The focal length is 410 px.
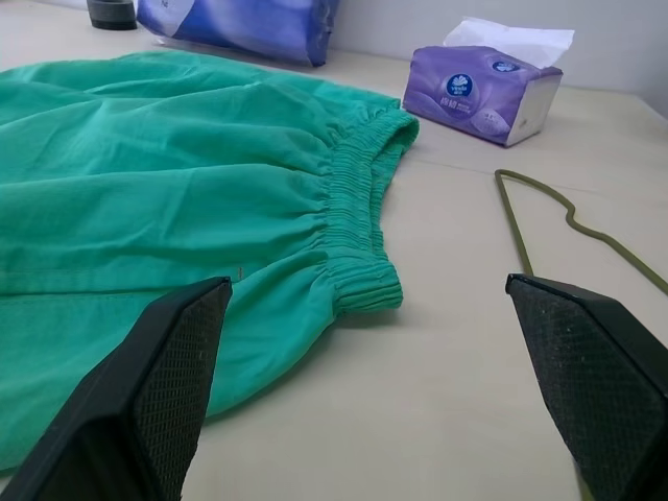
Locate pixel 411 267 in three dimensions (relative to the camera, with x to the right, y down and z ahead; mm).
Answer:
(41, 7, 207)

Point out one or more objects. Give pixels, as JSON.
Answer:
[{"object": "thin olive wire hanger", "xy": [510, 219]}]

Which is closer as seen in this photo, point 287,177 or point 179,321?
point 179,321

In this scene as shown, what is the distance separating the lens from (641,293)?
0.714 ft

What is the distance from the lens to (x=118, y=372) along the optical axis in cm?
6.2

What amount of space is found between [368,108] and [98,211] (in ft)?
0.812

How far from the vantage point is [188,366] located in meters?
0.074

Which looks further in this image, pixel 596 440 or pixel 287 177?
pixel 287 177

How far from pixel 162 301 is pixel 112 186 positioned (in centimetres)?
12.6

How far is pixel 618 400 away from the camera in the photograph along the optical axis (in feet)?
0.210

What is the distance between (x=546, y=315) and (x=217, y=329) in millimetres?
71

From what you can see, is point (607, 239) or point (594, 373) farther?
point (607, 239)

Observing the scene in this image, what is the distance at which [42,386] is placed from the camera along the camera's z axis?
12.9 cm

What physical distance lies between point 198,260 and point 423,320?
101 mm

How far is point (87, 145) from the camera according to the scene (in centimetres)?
21.6

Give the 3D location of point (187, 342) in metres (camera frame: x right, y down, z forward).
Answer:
(-0.026, 0.016, 0.075)

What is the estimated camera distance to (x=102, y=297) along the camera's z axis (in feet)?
0.544

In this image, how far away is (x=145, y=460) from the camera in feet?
0.198
